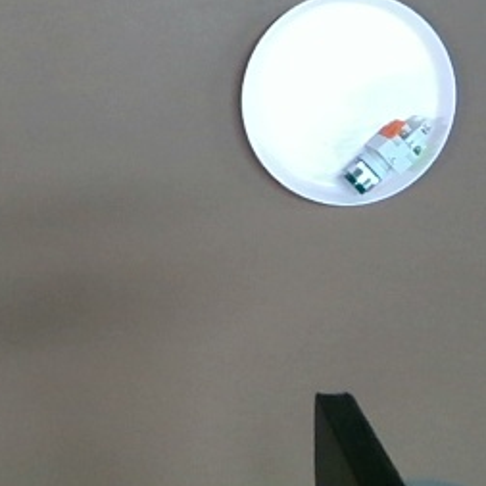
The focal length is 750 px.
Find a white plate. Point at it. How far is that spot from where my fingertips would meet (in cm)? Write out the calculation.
Where the fingertips would meet: at (95, 409), depth ~ 16.4 cm
White plate: at (314, 89), depth ~ 65.1 cm
Ahead = object depth - fingertip depth = 65.1 - 16.4 = 48.7 cm
Right of the fingertips ~ 15.9 cm
Down from the fingertips ~ -10.3 cm
Distance = sqrt(ahead**2 + right**2 + down**2) = sqrt(48.7**2 + 15.9**2 + (-10.3)**2) = 52.3 cm
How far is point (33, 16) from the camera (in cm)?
64.8
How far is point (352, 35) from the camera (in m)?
0.646
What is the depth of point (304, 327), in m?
0.680
